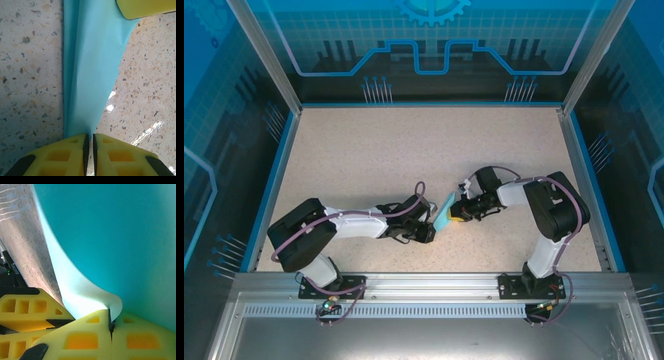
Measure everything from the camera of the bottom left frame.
- the sheet @ x=140, y=220 relative to the jaws, all three axes please
1) right by 0.01 m; up by 0.05 m; back by 0.01 m
2) right by 0.01 m; down by 0.05 m; back by 0.01 m
- 1)
